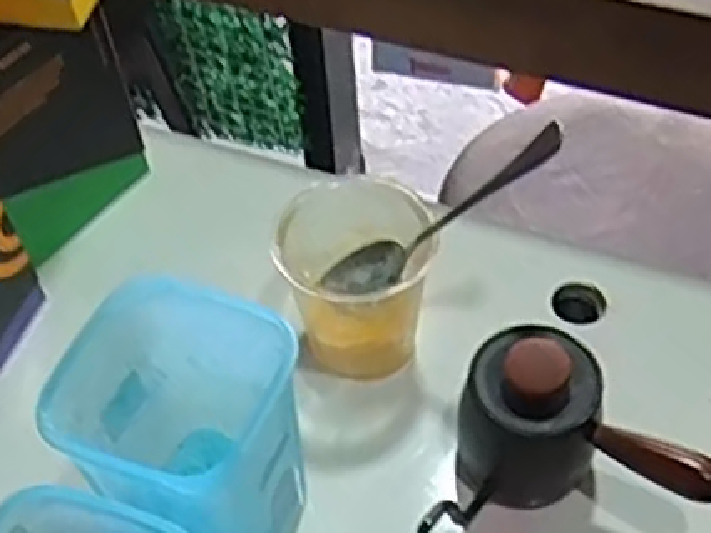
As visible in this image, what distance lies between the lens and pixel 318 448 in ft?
1.931

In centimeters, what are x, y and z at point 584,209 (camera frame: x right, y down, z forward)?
(22.1, -5.5, 94.0)

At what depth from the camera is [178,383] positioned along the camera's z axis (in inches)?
21.19

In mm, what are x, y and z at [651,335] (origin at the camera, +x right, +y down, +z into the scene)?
(191, 44, 624)

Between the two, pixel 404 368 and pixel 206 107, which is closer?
pixel 404 368

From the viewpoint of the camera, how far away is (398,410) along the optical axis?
599mm

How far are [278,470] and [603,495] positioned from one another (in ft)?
0.639

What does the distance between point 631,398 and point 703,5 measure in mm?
240

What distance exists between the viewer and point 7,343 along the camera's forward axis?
640 millimetres

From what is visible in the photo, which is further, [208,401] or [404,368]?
[404,368]

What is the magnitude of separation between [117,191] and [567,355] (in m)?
0.362

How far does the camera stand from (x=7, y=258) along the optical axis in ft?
2.010

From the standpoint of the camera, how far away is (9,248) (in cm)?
61.0

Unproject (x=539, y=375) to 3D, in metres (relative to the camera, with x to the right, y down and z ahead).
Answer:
(0.094, 0.056, 0.499)

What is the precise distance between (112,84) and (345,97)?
790mm

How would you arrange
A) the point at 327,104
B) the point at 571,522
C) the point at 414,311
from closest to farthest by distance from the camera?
the point at 571,522
the point at 414,311
the point at 327,104

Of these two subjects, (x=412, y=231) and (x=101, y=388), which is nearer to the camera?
(x=101, y=388)

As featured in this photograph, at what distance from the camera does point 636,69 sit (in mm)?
619

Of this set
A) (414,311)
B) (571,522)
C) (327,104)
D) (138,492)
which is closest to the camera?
(138,492)

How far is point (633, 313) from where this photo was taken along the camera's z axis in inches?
24.99

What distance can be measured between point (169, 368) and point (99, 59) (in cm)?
22.5

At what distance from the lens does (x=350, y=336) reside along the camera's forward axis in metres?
0.582

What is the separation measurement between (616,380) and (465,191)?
1.352 feet
